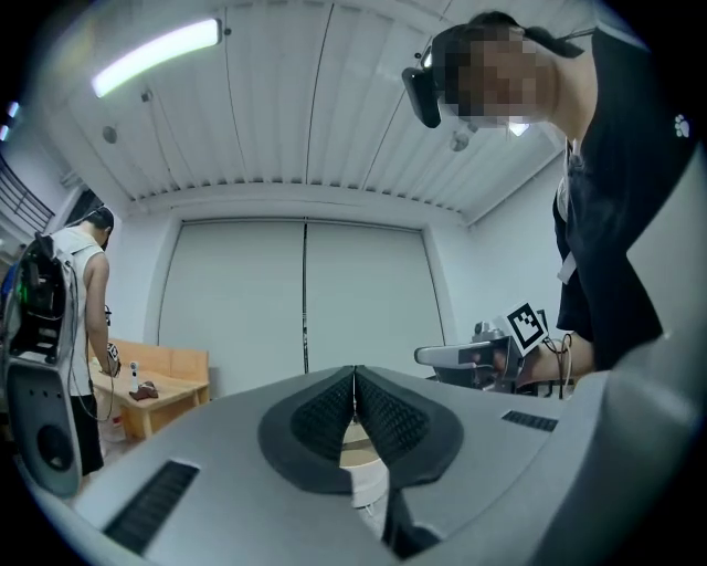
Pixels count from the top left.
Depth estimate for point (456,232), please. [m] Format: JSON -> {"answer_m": 2.32}
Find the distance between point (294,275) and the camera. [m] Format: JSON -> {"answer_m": 1.78}
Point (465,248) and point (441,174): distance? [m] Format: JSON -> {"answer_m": 1.17}
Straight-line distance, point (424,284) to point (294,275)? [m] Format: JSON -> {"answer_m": 1.64}
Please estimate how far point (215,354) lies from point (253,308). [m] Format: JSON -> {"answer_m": 0.62}
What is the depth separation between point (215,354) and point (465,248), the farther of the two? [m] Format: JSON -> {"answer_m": 0.93}
